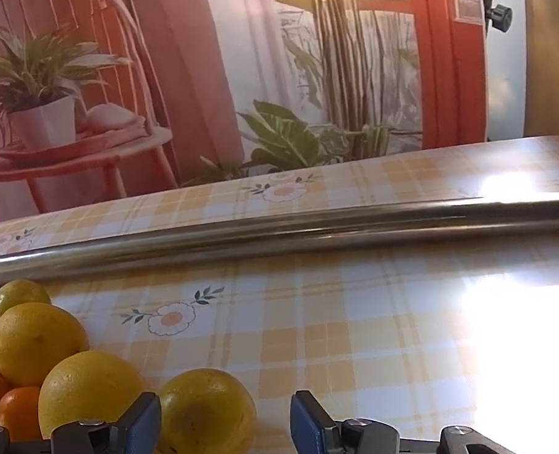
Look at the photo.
| closest to lens, pixel x=438, y=126 or the lime at pixel x=206, y=421 | lime at pixel x=206, y=421 |
| depth of the lemon at pixel x=89, y=396 (centimetres) | 17.1 |
| real distance the lime at pixel x=206, y=421 to the lemon at pixel x=89, y=396 (centimetres) | 5.2 |
| spatial distance pixel x=218, y=365 to pixel x=438, y=126 (centimetres) | 54.6 |
| pixel x=346, y=199-pixel x=330, y=253 closer to camera | pixel x=330, y=253 |
| pixel x=30, y=135 depth (centimetres) | 72.1 |
| farther from lens, pixel x=427, y=184 or pixel x=218, y=365 | pixel x=427, y=184 |
